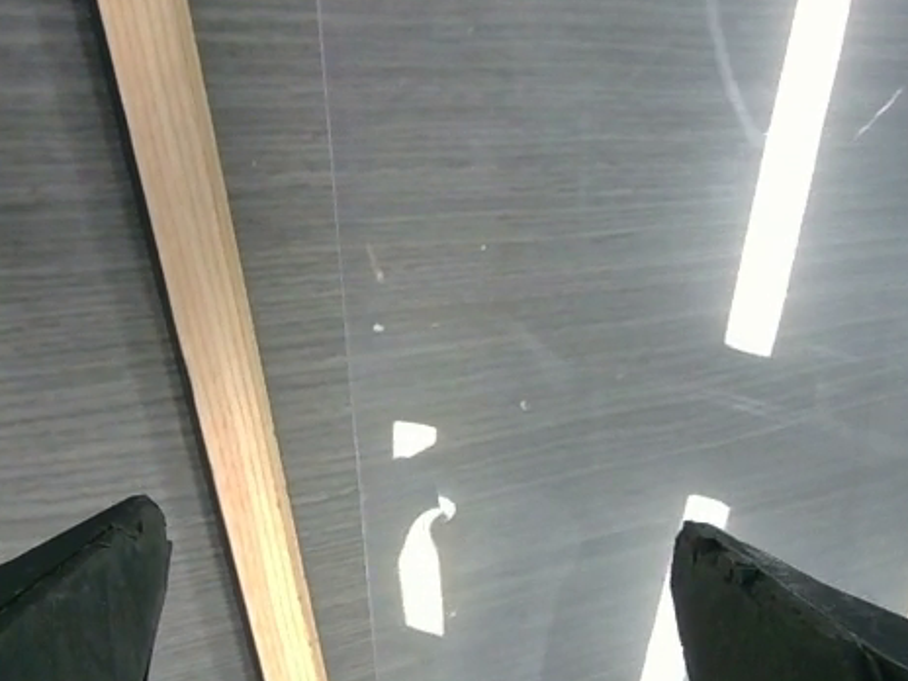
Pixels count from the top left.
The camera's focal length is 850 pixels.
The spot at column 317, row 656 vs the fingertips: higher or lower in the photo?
lower
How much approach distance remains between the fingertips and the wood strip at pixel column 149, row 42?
98 mm
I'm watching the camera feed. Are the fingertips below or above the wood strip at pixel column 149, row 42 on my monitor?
below
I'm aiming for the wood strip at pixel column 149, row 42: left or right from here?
left
